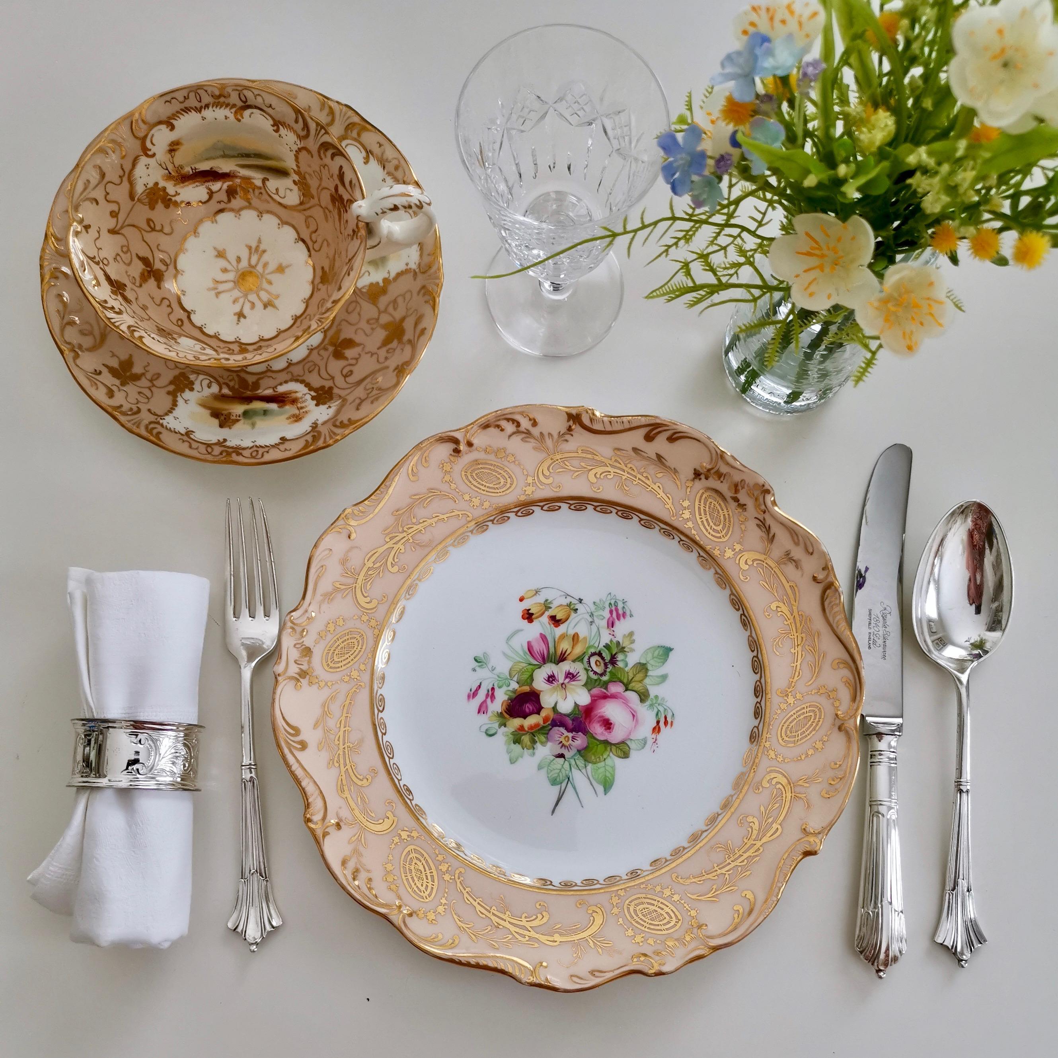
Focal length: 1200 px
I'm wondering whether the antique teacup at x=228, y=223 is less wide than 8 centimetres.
no
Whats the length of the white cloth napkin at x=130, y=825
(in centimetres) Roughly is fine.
14
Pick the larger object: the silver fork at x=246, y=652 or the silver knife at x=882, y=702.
silver knife
